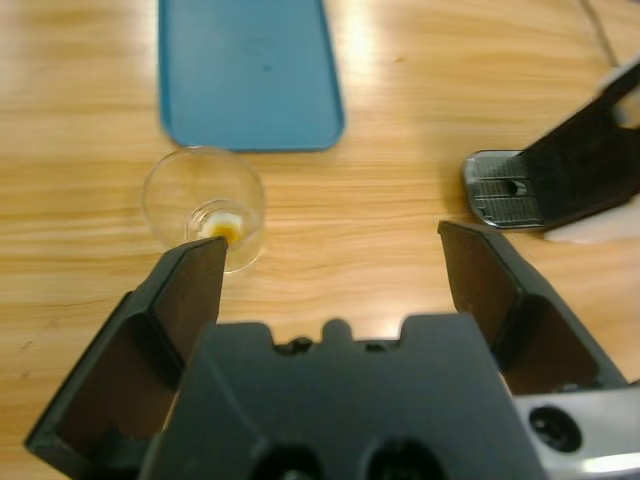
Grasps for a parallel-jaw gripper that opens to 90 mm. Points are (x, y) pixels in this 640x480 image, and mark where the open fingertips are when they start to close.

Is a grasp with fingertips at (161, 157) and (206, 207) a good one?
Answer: Yes

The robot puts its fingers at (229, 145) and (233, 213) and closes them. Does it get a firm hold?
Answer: Yes

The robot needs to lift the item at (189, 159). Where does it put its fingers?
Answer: [[214, 140], [219, 209]]

